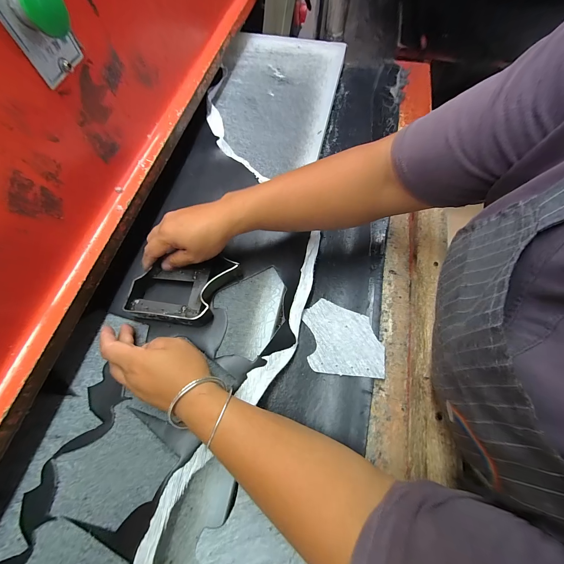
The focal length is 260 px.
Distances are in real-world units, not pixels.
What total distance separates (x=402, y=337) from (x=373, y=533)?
232mm

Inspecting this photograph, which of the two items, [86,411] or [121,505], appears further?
[86,411]

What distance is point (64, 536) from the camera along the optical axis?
26.5 cm

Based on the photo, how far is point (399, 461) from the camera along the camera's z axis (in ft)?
1.014

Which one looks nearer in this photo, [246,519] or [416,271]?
[246,519]

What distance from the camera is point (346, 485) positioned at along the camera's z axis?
21.7cm

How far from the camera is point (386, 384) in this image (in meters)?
0.345

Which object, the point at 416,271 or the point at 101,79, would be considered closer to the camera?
the point at 101,79

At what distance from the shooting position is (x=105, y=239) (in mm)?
336

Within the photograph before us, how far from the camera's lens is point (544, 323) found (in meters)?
0.183

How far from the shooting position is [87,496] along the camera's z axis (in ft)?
0.916

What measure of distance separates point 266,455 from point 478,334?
196 mm

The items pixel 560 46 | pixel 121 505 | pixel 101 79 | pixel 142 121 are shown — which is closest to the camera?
pixel 560 46

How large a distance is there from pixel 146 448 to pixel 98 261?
9.05 inches

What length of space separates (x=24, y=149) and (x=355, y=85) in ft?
2.164

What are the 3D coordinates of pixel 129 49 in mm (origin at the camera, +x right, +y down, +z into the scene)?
(-197, -300, 340)

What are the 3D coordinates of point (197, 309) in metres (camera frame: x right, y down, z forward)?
(-0.112, 0.037, 0.348)

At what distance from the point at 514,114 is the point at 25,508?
575mm

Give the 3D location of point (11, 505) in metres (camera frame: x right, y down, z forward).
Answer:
(-0.283, 0.234, 0.275)

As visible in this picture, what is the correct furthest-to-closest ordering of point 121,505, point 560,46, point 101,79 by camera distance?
point 101,79 → point 121,505 → point 560,46

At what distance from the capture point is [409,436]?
31.5 centimetres

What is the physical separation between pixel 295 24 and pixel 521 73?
1080 millimetres

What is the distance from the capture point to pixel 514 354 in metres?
0.180
